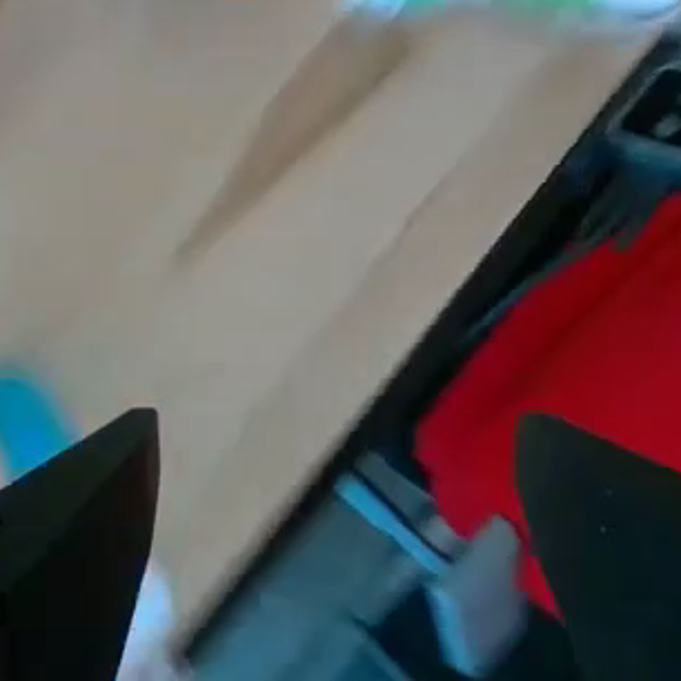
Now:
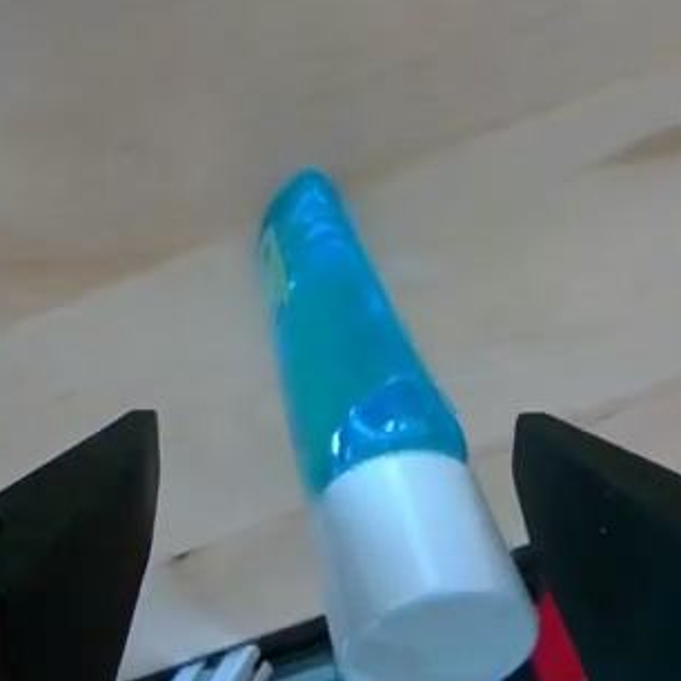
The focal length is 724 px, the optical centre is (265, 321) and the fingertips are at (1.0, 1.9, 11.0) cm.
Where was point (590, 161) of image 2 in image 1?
[172, 254]
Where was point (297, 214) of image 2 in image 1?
[0, 406]
